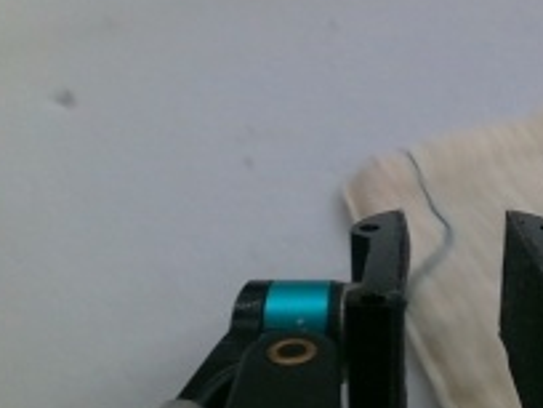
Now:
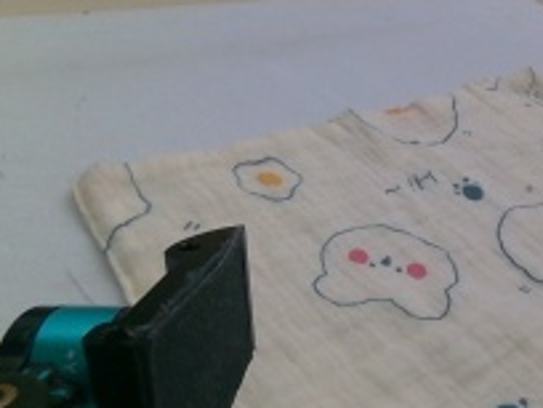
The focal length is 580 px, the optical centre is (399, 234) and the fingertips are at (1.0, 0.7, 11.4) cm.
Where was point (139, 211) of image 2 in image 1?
[438, 242]
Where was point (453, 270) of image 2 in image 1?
out of view
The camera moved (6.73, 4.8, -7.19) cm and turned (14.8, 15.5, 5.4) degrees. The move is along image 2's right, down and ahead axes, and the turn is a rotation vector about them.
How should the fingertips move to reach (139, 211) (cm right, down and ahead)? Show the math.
Match in image 1: (438, 242)
Lens distortion: small
Corrected for the turn = (438, 242) rotated by (-14.8, -15.5, -5.4) degrees = (285, 402)
Parallax in y = 402 - 211 = 191 px
Pixels from centre = 402 - 234 = 168 px
Depth = (focal length * move down - pixels from centre * move ahead) / parallax = (580 * 4.8 - 168 * (-7.19)) / 191 = (2784 - (-1207.92)) / 191 = 3991.92 / 191 = 20.9 cm
Right of the camera = (x - centre x) * depth / focal length = (139 - 399) * 20.9 / 580 = -9.4 cm
Down from the camera = (y - centre y) * depth / focal length = (211 - 234) * 20.9 / 580 = -0.8 cm
Offset = (right, down, depth) - fingertips = (-9.4, -0.8, 20.9) - (1.0, 0.7, 11.4) = (-10.4, -1.5, 9.5) cm
Between the fingers? no
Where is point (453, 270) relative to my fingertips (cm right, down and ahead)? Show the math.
Match in image 1: out of view, so can't triangulate
Estimated depth ≈ 22.8 cm
Right of the camera = (x - centre x) * depth / focal length = (453 - 399) * 22.8 / 580 = 2.1 cm
Down from the camera = (y - centre y) * depth / focal length = (270 - 234) * 22.8 / 580 = 1.4 cm
Offset = (right, down, depth) - fingertips = (2.1, 1.4, 22.8) - (1.0, 0.7, 11.4) = (1.1, 0.7, 11.4) cm
Between the fingers? no
